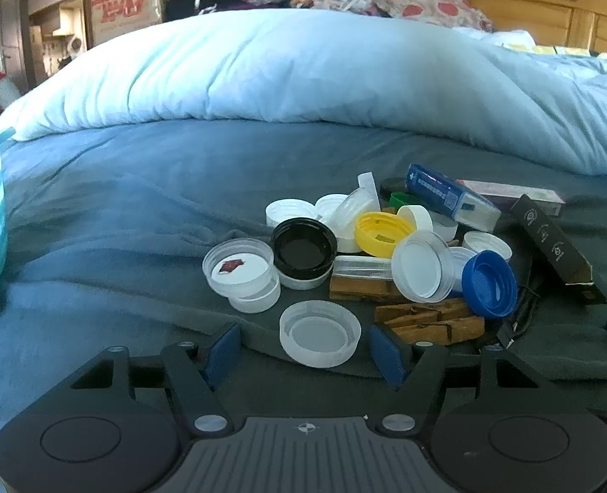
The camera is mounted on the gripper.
**Question:** Judge whether the spot at column 559, row 170 lies more than 6.6 inches away from the camera. Return a boolean.
**Answer:** True

**Question:** Depth estimate for the spot at column 306, row 343, please. A rough figure will do. Say it as you would aloud.
**Answer:** Six inches.

**Question:** Need depth of the spot at column 482, row 47 from the camera. A rough figure will do. Say it as you would aloud.
**Answer:** Eighteen inches.

**Question:** Which is farther away in this picture, the spot at column 308, row 323 or the spot at column 396, row 47?
**Answer:** The spot at column 396, row 47.

**Question:** How much distance separates the camera from the spot at column 53, row 374? A rough figure will do. Say it as you would aloud.
**Answer:** Five inches.

**Question:** Let me check the distance from the spot at column 396, row 47 to the spot at column 53, row 374. A rough figure will do. Say it as you would aloud.
**Answer:** Twenty-two inches.

**Question:** Taking depth into account, what's the distance between the spot at column 559, row 170 and the spot at column 308, row 323? A rough figure will do. Say it as you would aloud.
**Answer:** Twenty inches.

